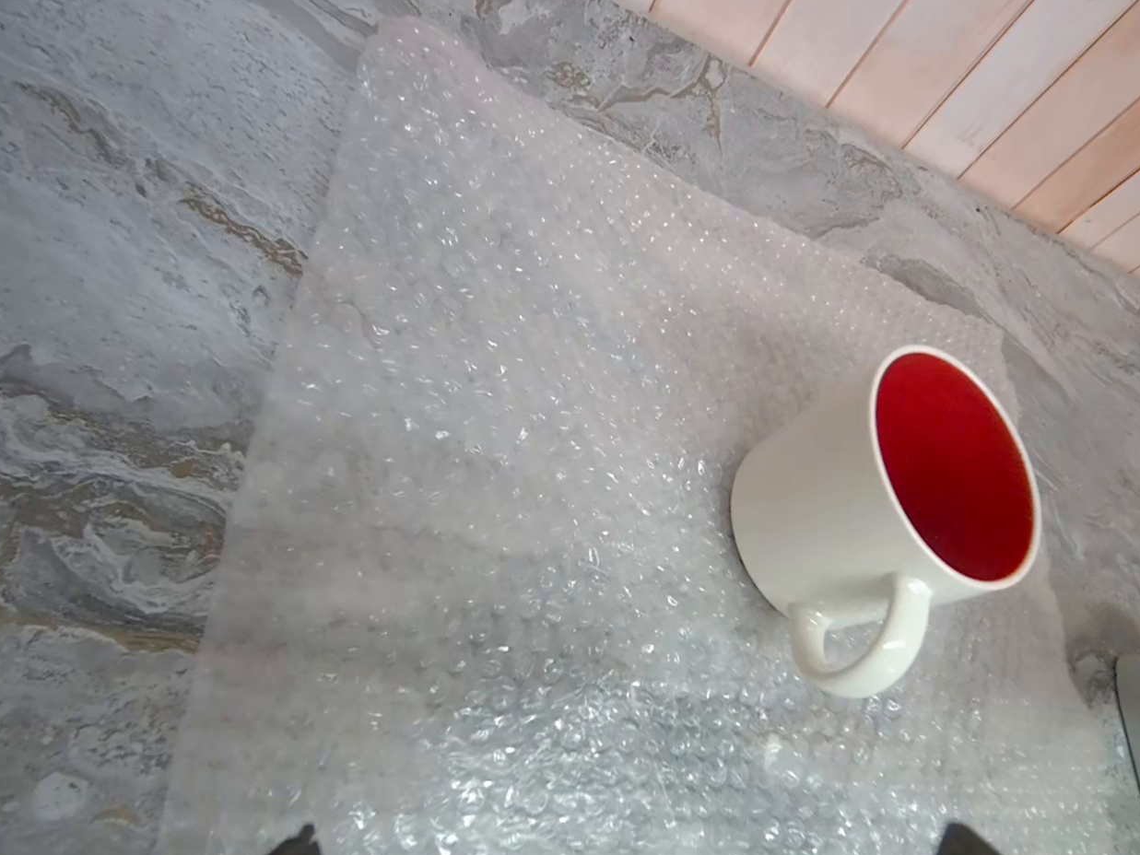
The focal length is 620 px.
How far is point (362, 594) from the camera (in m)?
0.190
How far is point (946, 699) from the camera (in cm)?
28.5
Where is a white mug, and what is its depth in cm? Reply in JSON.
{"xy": [883, 497], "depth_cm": 20.2}
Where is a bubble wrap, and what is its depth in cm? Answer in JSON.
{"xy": [496, 682], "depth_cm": 19.9}
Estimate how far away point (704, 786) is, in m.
0.220
